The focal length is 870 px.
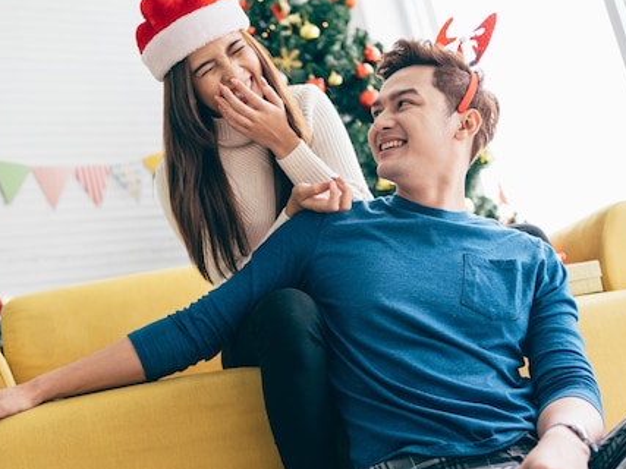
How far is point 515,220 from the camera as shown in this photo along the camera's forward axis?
345 cm

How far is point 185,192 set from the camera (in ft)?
6.48

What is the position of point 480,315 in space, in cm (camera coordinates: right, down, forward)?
(26, 13, 140)

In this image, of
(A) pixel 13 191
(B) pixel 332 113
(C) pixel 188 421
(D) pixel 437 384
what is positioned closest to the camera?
(D) pixel 437 384

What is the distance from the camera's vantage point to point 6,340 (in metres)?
2.37

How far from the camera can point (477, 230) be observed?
4.93ft

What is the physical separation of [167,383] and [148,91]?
2.56 meters

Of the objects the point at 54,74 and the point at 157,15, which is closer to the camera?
the point at 157,15

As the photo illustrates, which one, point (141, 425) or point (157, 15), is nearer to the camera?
point (141, 425)

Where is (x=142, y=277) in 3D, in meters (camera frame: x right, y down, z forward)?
(-0.51, 0.13, 2.59)

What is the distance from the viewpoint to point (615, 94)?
10.9 feet

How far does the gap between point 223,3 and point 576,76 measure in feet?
6.11

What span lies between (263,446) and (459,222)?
0.53 metres

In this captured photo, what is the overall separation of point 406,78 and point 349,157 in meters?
0.44

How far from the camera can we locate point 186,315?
147 centimetres

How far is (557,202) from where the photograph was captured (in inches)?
144

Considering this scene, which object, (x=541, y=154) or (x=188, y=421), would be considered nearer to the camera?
(x=188, y=421)

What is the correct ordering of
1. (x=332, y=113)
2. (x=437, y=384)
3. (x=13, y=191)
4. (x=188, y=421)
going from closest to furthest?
(x=437, y=384) → (x=188, y=421) → (x=332, y=113) → (x=13, y=191)

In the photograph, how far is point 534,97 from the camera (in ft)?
12.2

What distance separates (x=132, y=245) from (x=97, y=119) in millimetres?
571

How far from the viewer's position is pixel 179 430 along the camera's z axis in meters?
1.53

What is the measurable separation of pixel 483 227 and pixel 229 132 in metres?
0.73

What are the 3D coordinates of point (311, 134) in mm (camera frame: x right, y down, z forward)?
(-4, -235, 2036)
